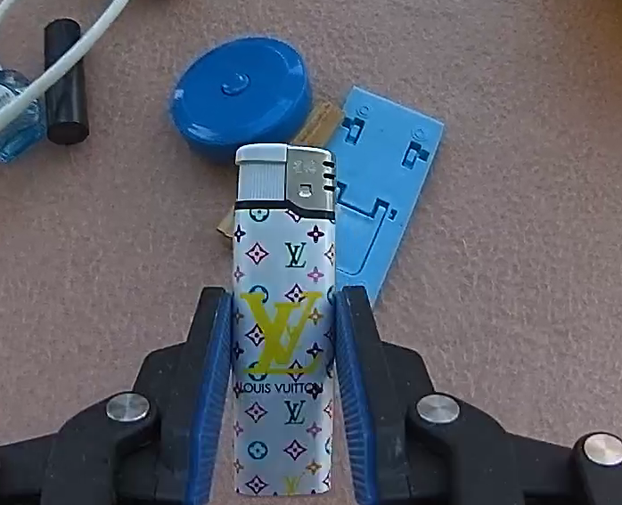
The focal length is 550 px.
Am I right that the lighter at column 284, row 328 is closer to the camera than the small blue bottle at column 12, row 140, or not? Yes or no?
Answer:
Yes
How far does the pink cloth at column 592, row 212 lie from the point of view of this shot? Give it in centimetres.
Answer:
Roughly 19.1 centimetres from the viewpoint.
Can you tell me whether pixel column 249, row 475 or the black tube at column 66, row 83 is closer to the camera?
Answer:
Pixel column 249, row 475 is nearer the lens.
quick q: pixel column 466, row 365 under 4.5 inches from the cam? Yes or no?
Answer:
No
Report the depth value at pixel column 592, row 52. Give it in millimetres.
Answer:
Looks like 212 millimetres.
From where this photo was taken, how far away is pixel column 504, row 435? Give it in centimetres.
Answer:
It's about 7.7 centimetres away.
